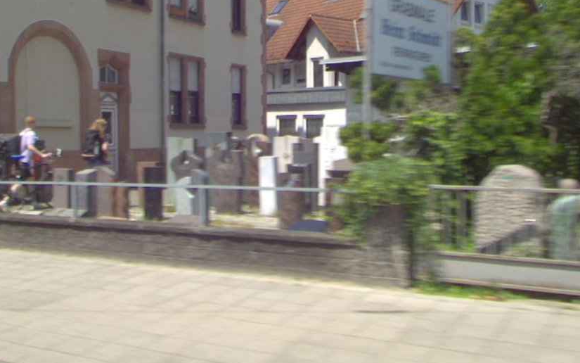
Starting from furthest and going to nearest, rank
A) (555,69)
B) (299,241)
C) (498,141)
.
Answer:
(555,69) → (498,141) → (299,241)

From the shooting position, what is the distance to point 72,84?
57.2 feet

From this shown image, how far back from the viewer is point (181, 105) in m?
22.0

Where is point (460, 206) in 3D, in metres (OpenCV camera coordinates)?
(1.73, 0.24, 7.26)

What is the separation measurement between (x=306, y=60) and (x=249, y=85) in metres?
13.8

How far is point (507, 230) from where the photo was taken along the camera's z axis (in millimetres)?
6178

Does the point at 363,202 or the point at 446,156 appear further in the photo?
the point at 446,156

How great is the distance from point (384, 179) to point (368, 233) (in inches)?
22.3

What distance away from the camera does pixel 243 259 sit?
7041mm

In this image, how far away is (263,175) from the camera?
10.9 meters

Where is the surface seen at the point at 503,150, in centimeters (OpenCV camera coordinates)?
(220, -31, 736)

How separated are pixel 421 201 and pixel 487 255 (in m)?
0.77

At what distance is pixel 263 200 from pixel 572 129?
4644 millimetres

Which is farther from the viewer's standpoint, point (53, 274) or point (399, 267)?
point (53, 274)

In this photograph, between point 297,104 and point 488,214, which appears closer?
point 488,214

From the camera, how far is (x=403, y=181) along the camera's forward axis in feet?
20.0

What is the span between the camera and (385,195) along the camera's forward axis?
6.21m

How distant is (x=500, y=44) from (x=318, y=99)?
22158mm

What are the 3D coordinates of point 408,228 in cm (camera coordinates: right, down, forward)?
(104, 40, 627)

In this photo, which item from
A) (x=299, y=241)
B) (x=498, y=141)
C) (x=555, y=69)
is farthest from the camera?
(x=555, y=69)

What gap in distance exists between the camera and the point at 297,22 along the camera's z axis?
42105 mm

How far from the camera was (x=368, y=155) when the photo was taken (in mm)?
7057

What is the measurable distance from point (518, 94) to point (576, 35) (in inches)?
57.3
